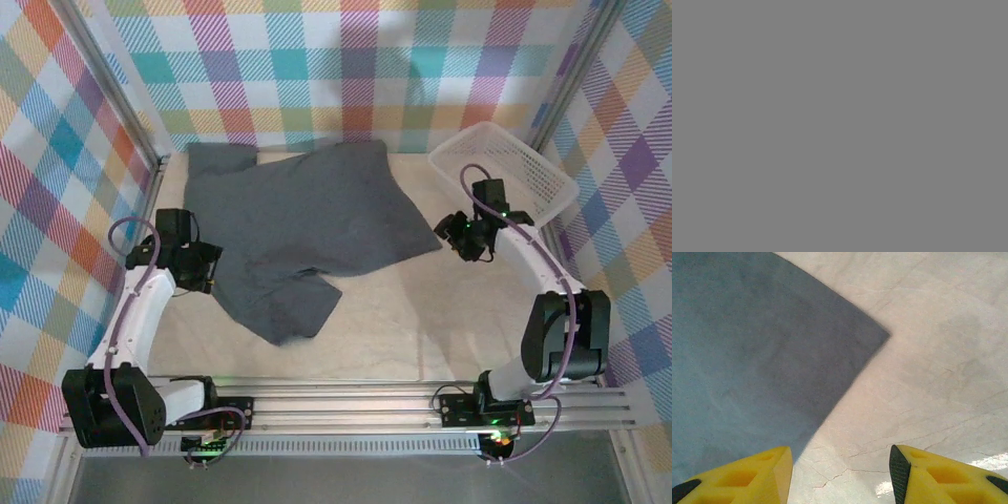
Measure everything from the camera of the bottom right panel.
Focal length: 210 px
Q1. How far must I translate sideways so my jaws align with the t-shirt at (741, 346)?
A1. Left: 13.5 centimeters

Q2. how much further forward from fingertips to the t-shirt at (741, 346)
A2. Approximately 20.4 centimeters

